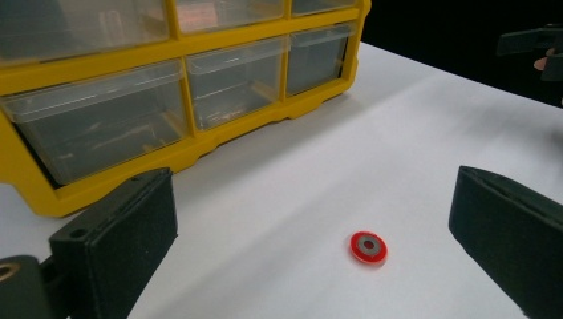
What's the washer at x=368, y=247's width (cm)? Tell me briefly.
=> The span of the washer at x=368, y=247 from edge to edge is 2.9 cm.
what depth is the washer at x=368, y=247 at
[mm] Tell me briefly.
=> The distance between the lens and the washer at x=368, y=247 is 226 mm.
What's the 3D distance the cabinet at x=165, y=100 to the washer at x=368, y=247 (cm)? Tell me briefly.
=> The distance from the cabinet at x=165, y=100 to the washer at x=368, y=247 is 21.0 cm.
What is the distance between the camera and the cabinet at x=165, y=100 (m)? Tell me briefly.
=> The cabinet at x=165, y=100 sits 0.252 m from the camera.
